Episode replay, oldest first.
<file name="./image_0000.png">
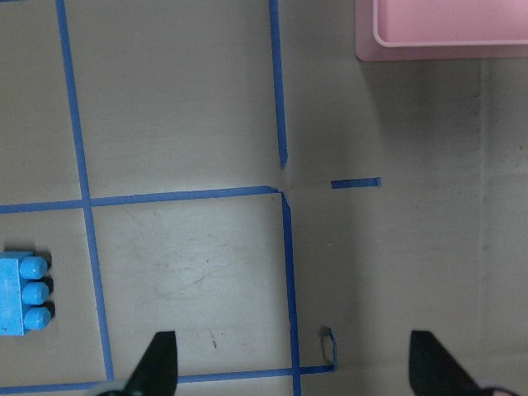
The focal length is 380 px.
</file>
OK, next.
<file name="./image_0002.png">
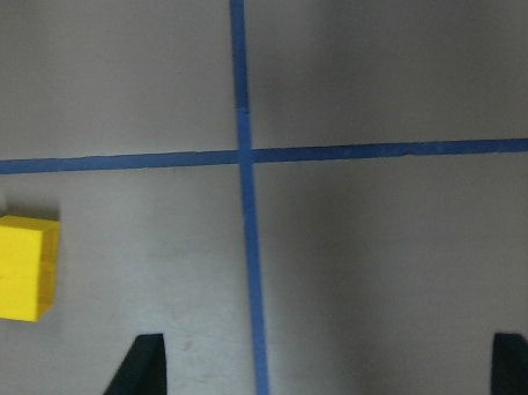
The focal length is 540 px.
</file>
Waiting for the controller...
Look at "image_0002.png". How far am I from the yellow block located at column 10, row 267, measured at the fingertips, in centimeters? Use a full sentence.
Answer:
Measured from the fingertips, the yellow block located at column 10, row 267 is 27.5 cm away.
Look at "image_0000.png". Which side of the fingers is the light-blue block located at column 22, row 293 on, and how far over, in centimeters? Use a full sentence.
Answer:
The off-center distance of the light-blue block located at column 22, row 293 from the gripper centerline is 30.1 cm left.
